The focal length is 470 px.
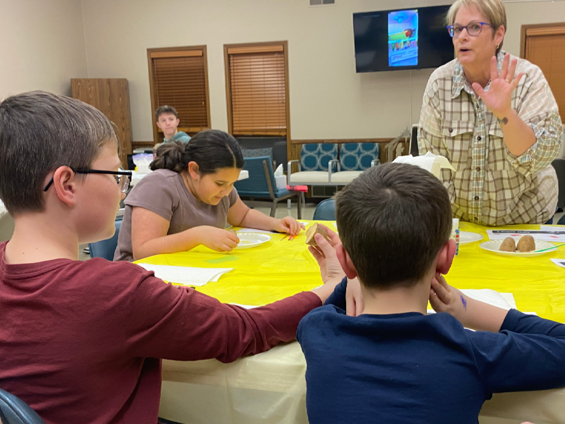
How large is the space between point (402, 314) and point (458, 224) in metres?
0.82

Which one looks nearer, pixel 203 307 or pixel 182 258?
pixel 203 307

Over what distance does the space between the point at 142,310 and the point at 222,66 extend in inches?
273

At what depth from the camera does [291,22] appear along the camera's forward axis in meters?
6.84

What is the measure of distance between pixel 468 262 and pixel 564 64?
6.00 meters

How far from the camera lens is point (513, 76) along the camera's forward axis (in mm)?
1703

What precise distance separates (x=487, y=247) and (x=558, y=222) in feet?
2.72

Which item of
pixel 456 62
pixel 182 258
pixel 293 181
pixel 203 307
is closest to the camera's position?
pixel 203 307

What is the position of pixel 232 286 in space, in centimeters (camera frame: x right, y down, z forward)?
(-13, 20, 126)

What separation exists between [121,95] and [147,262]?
6.51m

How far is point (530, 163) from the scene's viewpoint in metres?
1.68

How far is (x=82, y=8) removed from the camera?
766 centimetres

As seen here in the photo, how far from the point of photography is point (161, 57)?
7.44m

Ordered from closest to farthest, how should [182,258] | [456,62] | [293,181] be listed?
1. [182,258]
2. [456,62]
3. [293,181]

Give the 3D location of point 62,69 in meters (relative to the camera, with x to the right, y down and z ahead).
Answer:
(-3.41, -2.22, 7.29)

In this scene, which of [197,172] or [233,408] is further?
[197,172]

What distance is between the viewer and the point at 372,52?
254 inches

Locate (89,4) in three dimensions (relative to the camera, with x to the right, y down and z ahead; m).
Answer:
(-3.14, -3.38, 7.61)

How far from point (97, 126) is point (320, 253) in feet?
2.04

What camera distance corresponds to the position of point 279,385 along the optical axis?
0.89 meters

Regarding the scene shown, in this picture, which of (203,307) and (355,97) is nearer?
(203,307)

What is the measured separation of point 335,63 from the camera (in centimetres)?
679

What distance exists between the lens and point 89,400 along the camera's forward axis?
0.74 metres
